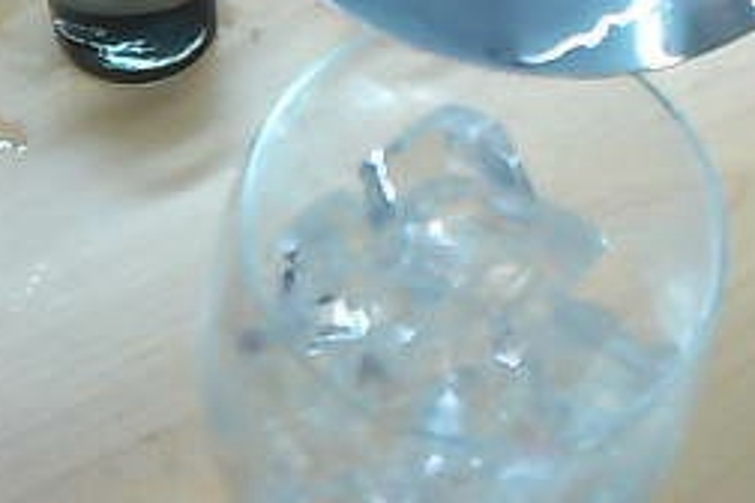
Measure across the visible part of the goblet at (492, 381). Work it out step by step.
True size ≈ 13.4 cm
Endpoints: (207, 326), (683, 419)
Size in the image = sqrt((683 - 207)^2 + (419 - 326)^2) = 485 px
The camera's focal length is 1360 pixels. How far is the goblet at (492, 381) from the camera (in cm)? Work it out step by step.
Distance = focal length * true size / size in the image = 1360 * 13.4 / 485 = 37.6 cm
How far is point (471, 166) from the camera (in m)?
0.41
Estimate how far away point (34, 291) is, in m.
0.37
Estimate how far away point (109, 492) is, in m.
0.34
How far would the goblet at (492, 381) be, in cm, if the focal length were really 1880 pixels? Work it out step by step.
Distance = focal length * true size / size in the image = 1880 * 13.4 / 485 = 51.9 cm
